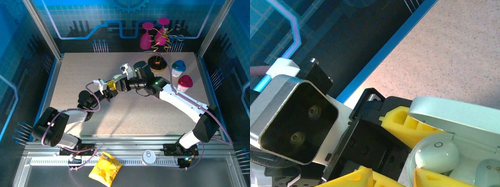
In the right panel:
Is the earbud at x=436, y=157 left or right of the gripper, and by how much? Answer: Right by 0.022 metres
